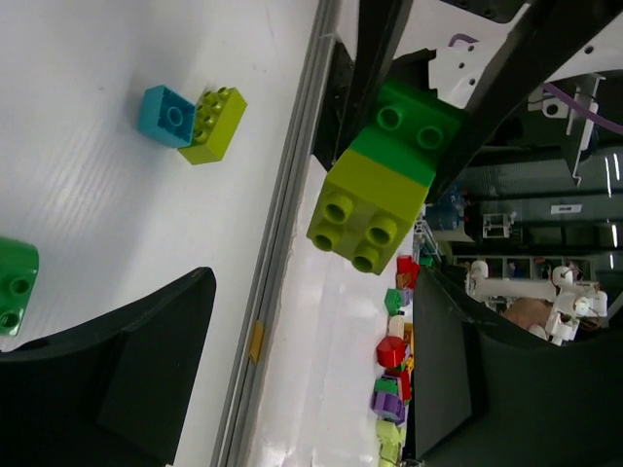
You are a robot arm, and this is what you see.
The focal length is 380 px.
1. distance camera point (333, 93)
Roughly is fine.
51 cm
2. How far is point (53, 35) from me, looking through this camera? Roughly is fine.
22 cm
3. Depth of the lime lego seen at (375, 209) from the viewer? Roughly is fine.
12 cm
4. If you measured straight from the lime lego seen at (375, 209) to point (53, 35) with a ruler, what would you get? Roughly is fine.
22 cm
